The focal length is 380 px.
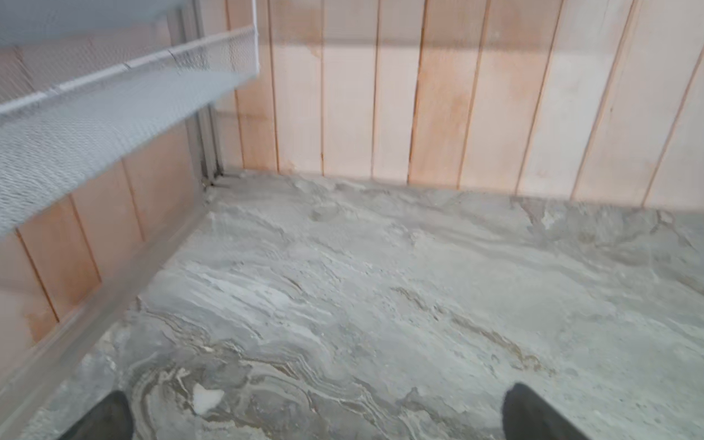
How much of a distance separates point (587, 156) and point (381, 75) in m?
0.265

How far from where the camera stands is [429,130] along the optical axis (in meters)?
0.487

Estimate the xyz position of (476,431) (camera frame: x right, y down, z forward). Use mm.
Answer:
(72, 115, 238)

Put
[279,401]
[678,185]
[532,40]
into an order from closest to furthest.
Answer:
1. [279,401]
2. [532,40]
3. [678,185]

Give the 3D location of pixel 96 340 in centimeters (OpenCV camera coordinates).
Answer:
(-19.6, 8.6, 27.6)

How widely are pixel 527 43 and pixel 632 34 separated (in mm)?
99

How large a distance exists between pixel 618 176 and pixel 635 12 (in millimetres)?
173

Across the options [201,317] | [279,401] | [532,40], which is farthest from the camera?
[532,40]

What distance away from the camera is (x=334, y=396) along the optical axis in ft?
0.818

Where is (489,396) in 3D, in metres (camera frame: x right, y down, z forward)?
(0.086, 0.104, 0.256)

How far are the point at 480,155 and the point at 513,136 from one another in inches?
1.68

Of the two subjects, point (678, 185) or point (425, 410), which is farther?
point (678, 185)

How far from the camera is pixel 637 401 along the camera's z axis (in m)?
0.259

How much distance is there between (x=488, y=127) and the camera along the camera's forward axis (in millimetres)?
475

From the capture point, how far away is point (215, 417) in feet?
0.767

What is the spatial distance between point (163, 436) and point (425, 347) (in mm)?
178

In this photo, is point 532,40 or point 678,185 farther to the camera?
point 678,185

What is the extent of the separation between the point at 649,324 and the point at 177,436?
1.120ft

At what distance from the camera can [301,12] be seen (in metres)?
0.439

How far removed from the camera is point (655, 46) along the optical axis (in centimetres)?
41.2

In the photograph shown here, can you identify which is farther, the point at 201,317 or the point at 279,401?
the point at 201,317

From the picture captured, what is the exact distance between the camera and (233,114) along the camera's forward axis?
515 millimetres

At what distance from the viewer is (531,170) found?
0.492 metres
